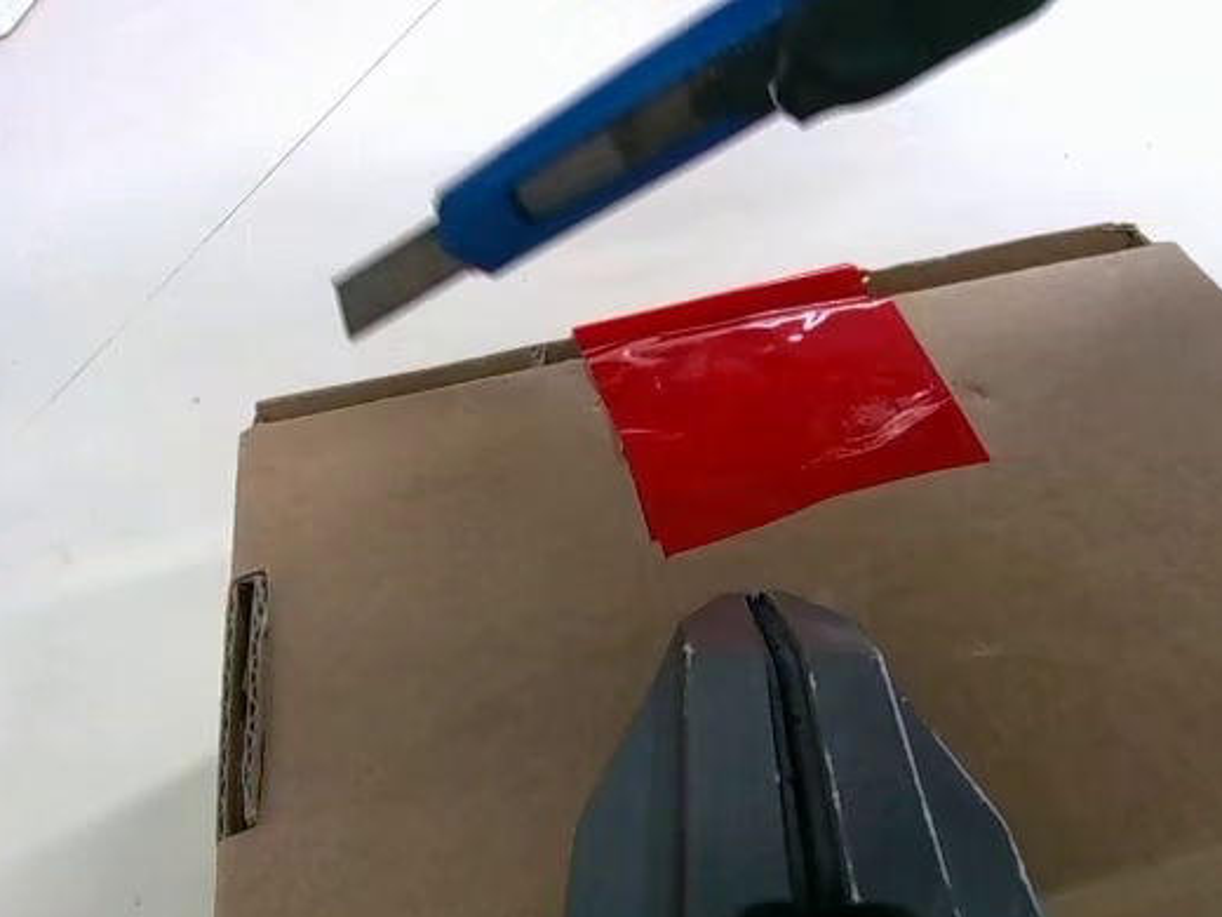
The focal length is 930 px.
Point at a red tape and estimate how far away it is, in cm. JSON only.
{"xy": [764, 400], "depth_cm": 14.1}
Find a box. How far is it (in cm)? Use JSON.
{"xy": [1155, 617], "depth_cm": 10.8}
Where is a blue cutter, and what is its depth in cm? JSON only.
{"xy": [753, 59], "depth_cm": 12.5}
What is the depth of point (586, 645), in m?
0.111
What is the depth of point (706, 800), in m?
0.062
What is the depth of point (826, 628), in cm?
7.8
